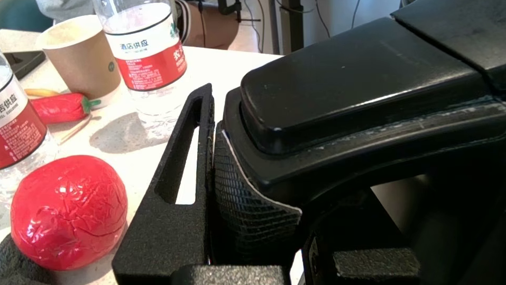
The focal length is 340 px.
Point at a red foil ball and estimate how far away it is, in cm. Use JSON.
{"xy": [68, 212], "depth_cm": 22.3}
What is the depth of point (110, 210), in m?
0.238
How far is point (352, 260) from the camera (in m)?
0.071
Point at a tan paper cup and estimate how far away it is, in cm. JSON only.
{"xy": [80, 59], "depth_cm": 37.9}
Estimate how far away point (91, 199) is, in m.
0.231
